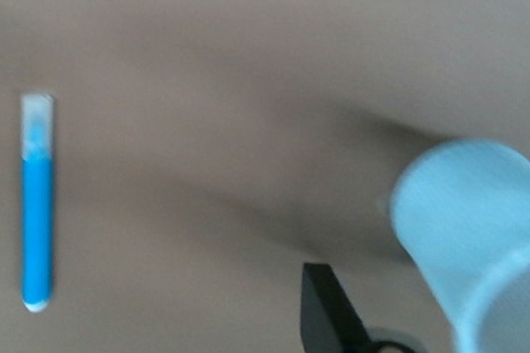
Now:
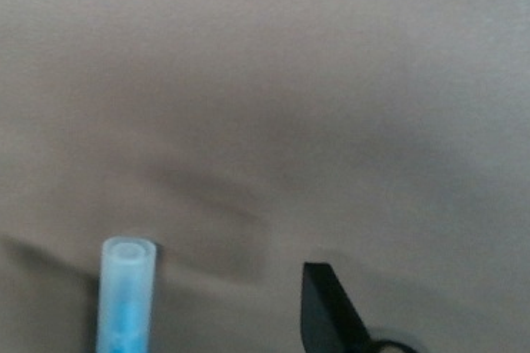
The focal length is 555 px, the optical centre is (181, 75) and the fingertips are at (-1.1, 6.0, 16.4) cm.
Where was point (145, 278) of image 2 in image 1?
[47, 115]
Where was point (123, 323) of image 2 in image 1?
[34, 137]
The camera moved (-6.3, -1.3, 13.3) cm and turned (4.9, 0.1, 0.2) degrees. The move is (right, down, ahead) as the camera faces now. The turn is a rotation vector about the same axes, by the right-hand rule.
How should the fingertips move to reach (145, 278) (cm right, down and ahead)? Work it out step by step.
In image 1: (47, 115)
Lens distortion: small
With the camera's turn undone = (47, 115) rotated by (-4.9, -0.1, -0.2) degrees = (45, 164)
Disparity in y = 164 - 278 = -114 px
Pixels from centre = 164 - 75 = 89 px
Depth = (focal length × move down - pixels from centre × move ahead) / disparity = (555 × (-1.3) - 89 × 13.3) / (-114) = (-721.5 - 1183.7) / (-114) = -1905.2 / (-114) = 16.7 cm
Right of the camera = (x - centre x) × depth / focal length = (145 - 181) × 16.7 / 555 = -1.1 cm
Down from the camera = (y - centre y) × depth / focal length = (278 - 75) × 16.7 / 555 = 6.1 cm
Offset = (right, down, depth) - fingertips = (-1.1, 6.1, 16.7) - (-1.1, 6.0, 16.4) = (0.0, 0.1, 0.3) cm
Would closing now pinch that exact spot? yes
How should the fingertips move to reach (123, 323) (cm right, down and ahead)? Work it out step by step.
In image 1: (34, 137)
Lens distortion: small
With the camera's turn undone = (34, 137) rotated by (-4.9, -0.1, -0.2) degrees = (31, 186)
Disparity in y = 186 - 323 = -137 px
Pixels from centre = 186 - 75 = 111 px
Depth = (focal length × move down - pixels from centre × move ahead) / disparity = (555 × (-1.3) - 111 × 13.3) / (-137) = (-721.5 - 1476.3) / (-137) = -2197.8 / (-137) = 16.0 cm
Right of the camera = (x - centre x) × depth / focal length = (123 - 181) × 16.0 / 555 = -1.7 cm
Down from the camera = (y - centre y) × depth / focal length = (323 - 75) × 16.0 / 555 = 7.1 cm
Offset = (right, down, depth) - fingertips = (-1.7, 7.1, 16.0) - (-1.1, 6.0, 16.4) = (-0.6, 1.1, -0.4) cm
Would closing now pinch that exact spot? maybe
